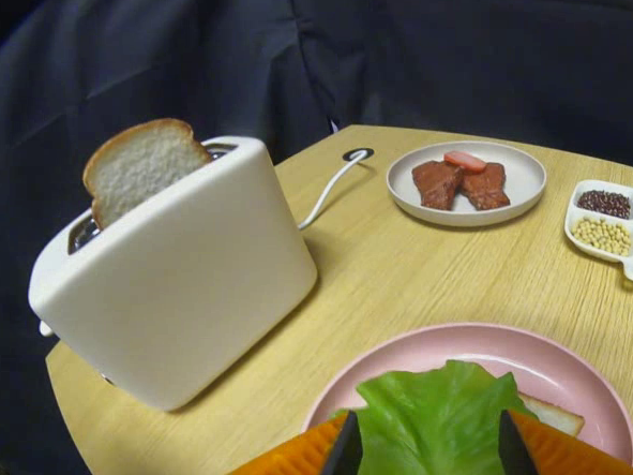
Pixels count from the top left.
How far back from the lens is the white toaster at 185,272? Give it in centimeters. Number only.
23.4
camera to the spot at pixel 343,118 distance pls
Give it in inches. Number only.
40.9
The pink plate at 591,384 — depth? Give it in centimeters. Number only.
14.7
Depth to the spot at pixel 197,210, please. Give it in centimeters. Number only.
22.6
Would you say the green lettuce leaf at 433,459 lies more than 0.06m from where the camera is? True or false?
True.
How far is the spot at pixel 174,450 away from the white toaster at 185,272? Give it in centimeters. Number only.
17.6
